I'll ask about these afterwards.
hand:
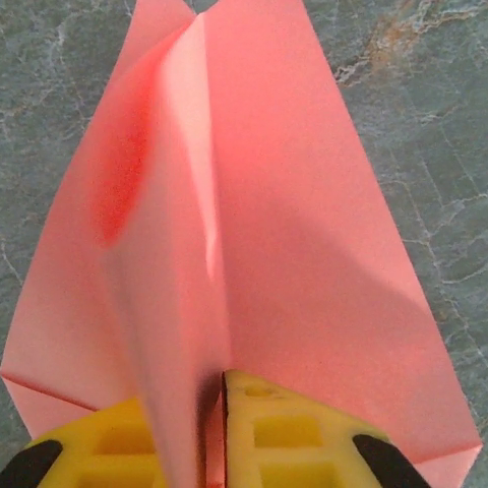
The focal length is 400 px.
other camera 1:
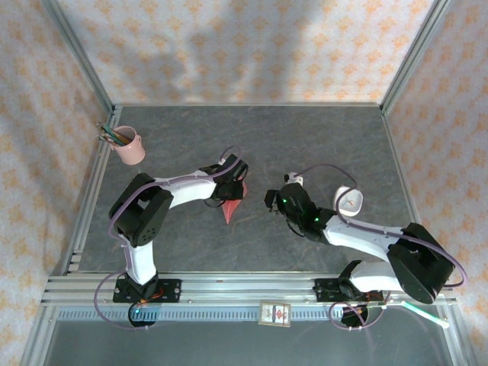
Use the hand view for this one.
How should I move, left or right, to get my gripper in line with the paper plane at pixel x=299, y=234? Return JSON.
{"estimate": "right"}
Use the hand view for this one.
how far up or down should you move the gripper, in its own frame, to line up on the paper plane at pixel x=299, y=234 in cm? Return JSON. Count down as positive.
{"down_cm": -3.1}
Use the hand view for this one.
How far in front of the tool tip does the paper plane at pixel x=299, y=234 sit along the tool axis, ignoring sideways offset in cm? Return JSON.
{"estimate_cm": 2.2}
